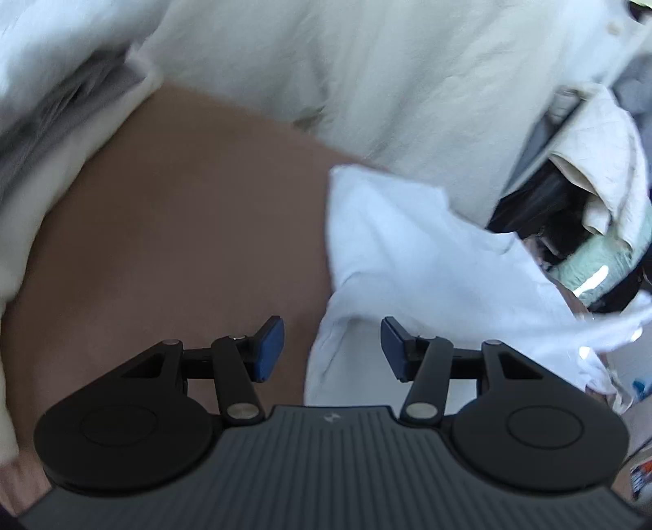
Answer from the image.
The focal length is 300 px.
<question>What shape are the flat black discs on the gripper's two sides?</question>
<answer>round</answer>
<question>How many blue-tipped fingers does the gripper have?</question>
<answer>two</answer>
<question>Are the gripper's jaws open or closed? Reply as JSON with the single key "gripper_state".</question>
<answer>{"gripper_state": "open"}</answer>
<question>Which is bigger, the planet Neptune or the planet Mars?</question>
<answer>Neptune is bigger than Mars.</answer>
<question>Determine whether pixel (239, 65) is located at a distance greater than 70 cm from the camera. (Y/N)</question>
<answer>N</answer>
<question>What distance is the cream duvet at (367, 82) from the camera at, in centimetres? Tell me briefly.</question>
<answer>Looks like 46.3 cm.</answer>
